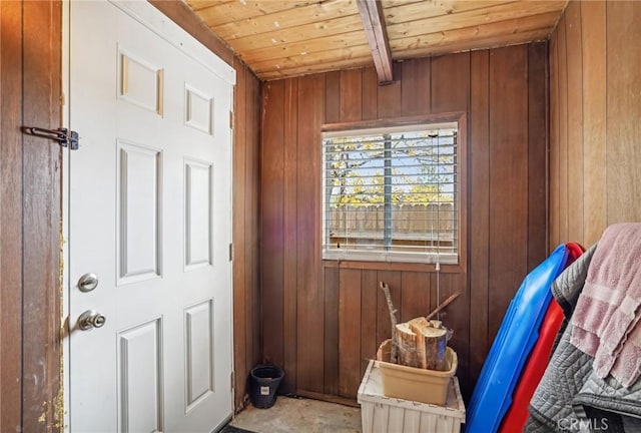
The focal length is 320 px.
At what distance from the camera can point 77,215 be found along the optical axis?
3.65ft

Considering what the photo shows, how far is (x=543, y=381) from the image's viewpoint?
1.01 meters

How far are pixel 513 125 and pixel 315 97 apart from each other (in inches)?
48.9

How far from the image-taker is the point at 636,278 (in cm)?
79

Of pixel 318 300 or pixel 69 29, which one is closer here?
pixel 69 29

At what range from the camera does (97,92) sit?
1.18 m

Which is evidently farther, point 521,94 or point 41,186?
point 521,94

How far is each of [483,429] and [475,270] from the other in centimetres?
83

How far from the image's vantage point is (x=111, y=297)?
4.03 feet

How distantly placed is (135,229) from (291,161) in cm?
118

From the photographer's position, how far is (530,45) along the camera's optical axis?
1848mm

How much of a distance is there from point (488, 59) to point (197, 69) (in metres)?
1.66

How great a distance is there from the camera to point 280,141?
2.31 metres

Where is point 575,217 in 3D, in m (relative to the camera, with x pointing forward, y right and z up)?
(1.45, 1.14, 0.00)

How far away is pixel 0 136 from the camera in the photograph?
3.02 ft

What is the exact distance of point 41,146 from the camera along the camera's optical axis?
39.9 inches

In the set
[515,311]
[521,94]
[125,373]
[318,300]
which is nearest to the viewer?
[125,373]

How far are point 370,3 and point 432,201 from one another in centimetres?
116

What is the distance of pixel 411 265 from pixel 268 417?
1308 millimetres

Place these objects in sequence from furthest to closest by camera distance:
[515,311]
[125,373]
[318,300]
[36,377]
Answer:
[318,300], [515,311], [125,373], [36,377]

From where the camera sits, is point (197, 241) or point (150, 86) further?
point (197, 241)

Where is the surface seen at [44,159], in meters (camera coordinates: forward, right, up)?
(1.02, -0.87, 0.18)

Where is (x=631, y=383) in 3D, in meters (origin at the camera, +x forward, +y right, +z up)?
(0.72, 0.69, -0.37)
